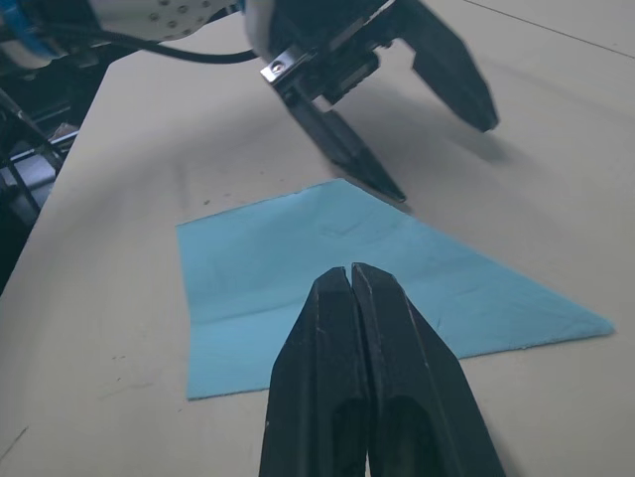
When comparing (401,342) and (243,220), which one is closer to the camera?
(401,342)

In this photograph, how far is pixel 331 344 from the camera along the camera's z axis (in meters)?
0.065

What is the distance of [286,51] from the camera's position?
193 millimetres

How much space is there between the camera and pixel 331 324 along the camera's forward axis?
6.8 centimetres

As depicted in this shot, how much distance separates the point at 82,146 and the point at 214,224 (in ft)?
0.799

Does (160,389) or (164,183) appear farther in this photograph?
(164,183)

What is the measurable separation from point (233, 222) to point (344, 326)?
0.186 meters

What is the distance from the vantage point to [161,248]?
0.250 m

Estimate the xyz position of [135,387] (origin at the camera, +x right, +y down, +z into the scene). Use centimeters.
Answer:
(-8.8, 7.2, 18.4)

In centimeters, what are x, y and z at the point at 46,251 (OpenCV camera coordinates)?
(-20.4, 1.2, 28.6)

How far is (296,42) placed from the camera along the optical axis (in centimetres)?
19.1

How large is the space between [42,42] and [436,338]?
0.961ft

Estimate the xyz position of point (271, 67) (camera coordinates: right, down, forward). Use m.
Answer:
(-0.024, -0.085, 0.194)

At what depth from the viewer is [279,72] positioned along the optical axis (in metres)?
0.193

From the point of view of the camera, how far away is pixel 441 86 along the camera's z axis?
205mm

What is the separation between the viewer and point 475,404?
0.060m

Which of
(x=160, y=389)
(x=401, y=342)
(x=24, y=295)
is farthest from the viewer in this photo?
(x=24, y=295)

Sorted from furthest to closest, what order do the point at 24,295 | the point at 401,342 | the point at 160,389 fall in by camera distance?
the point at 24,295, the point at 160,389, the point at 401,342

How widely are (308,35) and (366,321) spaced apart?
164mm

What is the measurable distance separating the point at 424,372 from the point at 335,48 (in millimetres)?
177

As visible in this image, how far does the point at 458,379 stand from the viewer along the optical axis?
0.208ft

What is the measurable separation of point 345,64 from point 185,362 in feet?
0.561

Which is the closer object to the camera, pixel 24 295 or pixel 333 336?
pixel 333 336
